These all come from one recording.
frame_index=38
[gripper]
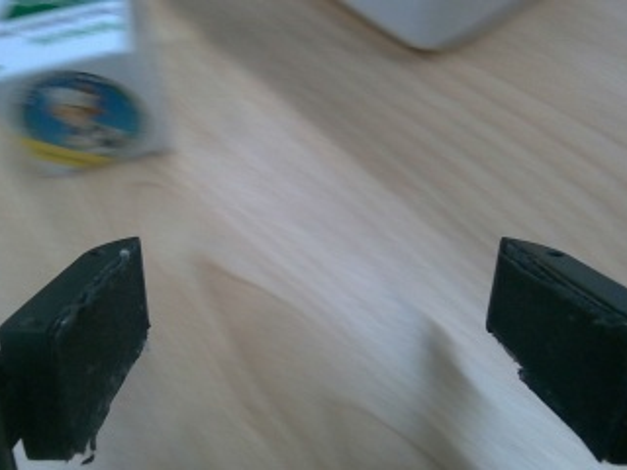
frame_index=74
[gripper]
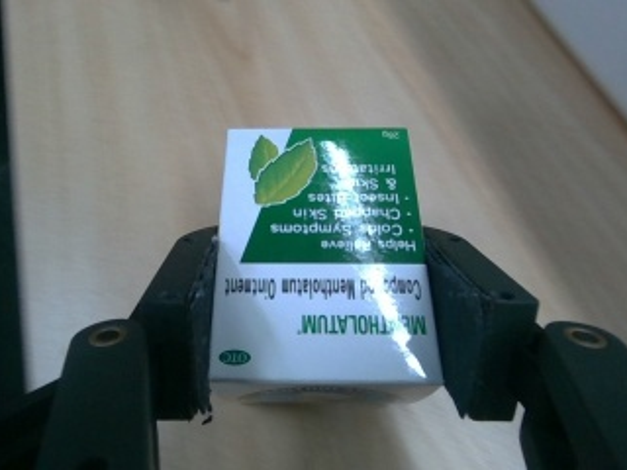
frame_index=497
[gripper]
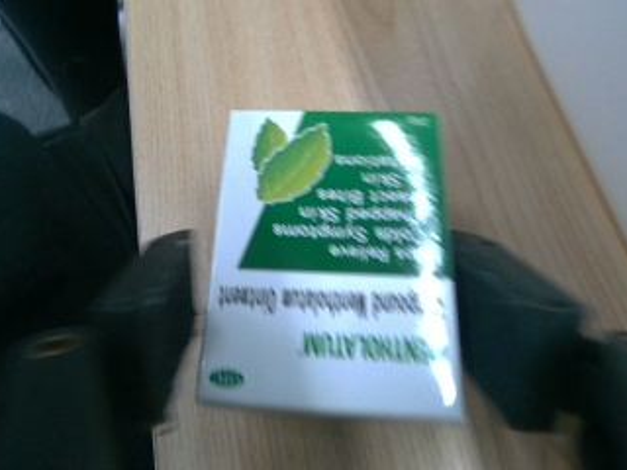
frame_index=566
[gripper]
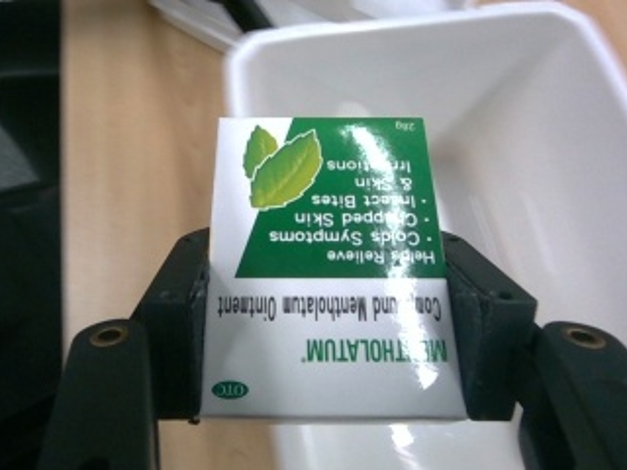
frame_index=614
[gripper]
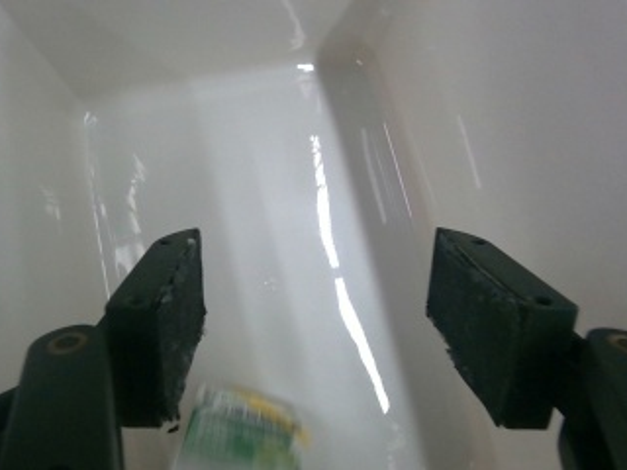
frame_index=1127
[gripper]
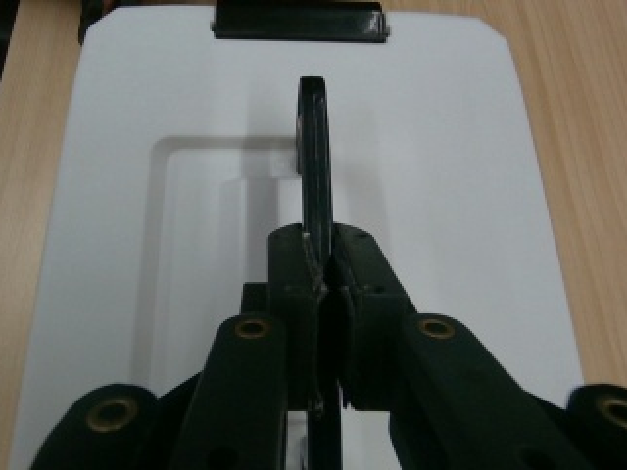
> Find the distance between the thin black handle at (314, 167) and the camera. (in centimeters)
around 11.9 centimetres
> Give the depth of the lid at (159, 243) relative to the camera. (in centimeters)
around 16.2 centimetres
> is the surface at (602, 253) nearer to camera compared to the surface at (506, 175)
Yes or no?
no
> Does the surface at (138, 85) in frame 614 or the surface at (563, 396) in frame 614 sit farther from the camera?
the surface at (138, 85) in frame 614
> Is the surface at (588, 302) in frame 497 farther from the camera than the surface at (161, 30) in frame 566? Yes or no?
no
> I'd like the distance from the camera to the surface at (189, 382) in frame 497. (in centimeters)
around 10.8 centimetres
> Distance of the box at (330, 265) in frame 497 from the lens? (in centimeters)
around 8.1 centimetres
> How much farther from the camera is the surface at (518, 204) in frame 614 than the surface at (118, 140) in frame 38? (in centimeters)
2.7 centimetres
